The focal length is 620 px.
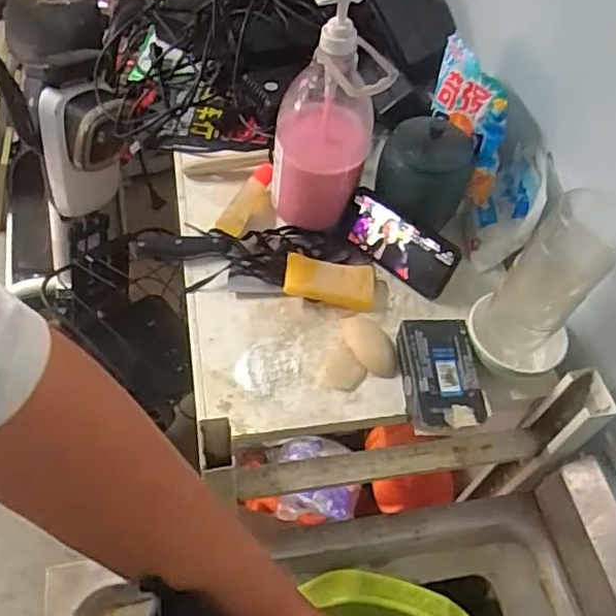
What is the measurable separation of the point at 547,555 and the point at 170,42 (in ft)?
2.90

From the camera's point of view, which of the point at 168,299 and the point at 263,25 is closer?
the point at 263,25

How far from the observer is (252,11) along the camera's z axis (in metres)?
0.86

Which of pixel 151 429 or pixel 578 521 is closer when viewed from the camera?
pixel 151 429

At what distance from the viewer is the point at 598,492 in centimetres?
67.4

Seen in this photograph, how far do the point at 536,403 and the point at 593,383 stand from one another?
7.7 centimetres

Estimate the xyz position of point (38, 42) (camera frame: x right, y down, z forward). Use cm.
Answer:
(-70.1, -69.0, 152.6)

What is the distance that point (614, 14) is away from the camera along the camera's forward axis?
98.7 cm

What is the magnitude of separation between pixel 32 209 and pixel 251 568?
4.421 ft

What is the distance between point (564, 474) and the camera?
2.305 feet

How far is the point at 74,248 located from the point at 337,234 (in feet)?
1.92

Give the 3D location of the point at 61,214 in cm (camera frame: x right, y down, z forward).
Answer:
(-44.1, -16.8, 107.4)

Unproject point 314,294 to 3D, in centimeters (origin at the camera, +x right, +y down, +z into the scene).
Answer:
(0.6, -1.7, 73.3)

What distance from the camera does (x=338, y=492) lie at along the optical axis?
3.422 feet

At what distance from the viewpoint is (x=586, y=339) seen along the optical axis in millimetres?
659

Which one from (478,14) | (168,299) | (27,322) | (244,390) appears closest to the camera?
(27,322)

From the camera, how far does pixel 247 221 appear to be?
76.4 cm

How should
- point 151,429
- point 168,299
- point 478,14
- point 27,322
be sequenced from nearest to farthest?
point 27,322, point 151,429, point 478,14, point 168,299

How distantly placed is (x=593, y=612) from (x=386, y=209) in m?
0.48

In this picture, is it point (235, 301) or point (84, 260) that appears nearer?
point (235, 301)

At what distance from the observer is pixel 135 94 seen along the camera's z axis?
959mm

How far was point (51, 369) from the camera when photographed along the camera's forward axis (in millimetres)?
381

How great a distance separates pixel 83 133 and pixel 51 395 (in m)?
0.71
